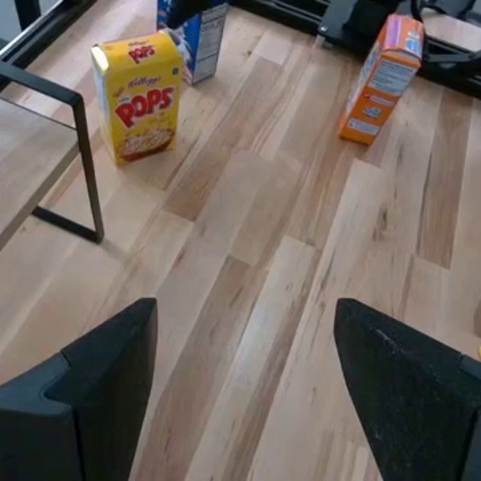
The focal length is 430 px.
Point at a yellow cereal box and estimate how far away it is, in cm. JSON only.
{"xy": [136, 62], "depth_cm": 37.6}
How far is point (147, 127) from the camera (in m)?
0.44
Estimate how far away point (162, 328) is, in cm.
38.9
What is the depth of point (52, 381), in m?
0.06
